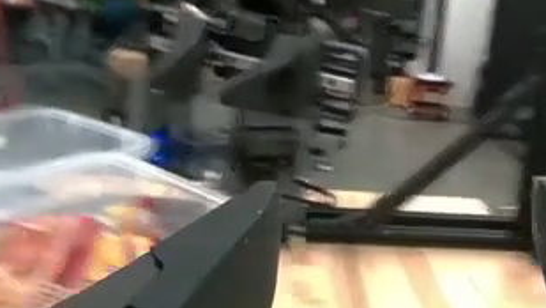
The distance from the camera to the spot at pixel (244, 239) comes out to eighty-three millimetres.
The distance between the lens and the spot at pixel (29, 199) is four hundred eighty-seven millimetres.
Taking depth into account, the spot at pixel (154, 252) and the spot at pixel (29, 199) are four hundred forty-four millimetres apart.
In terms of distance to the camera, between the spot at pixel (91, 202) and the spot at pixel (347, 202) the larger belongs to the spot at pixel (347, 202).
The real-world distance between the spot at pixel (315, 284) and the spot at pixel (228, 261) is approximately six hundred two millimetres.
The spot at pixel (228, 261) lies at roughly seventy-seven millimetres from the camera.
